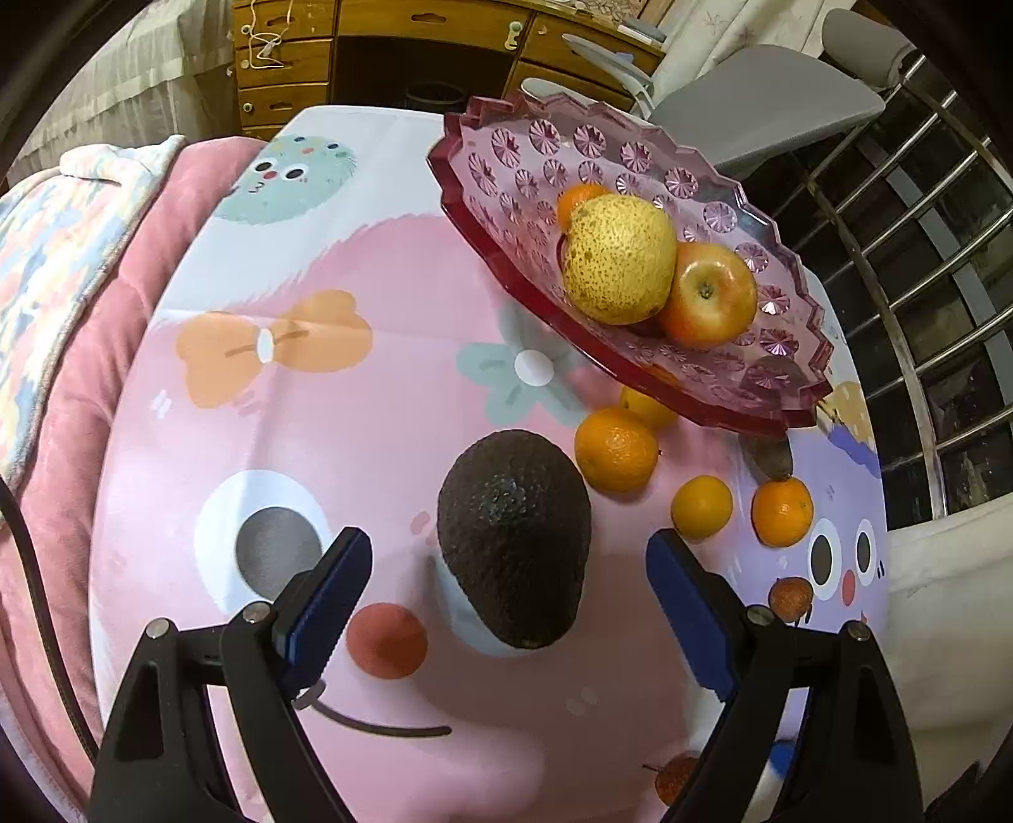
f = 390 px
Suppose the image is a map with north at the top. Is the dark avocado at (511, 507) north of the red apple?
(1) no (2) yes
(1)
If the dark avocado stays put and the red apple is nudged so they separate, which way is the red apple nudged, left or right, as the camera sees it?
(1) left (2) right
(2)
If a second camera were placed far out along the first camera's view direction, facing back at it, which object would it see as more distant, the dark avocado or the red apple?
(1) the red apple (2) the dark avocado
(2)
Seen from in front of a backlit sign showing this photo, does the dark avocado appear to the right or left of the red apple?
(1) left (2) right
(1)
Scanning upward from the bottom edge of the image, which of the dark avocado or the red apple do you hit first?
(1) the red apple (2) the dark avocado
(2)
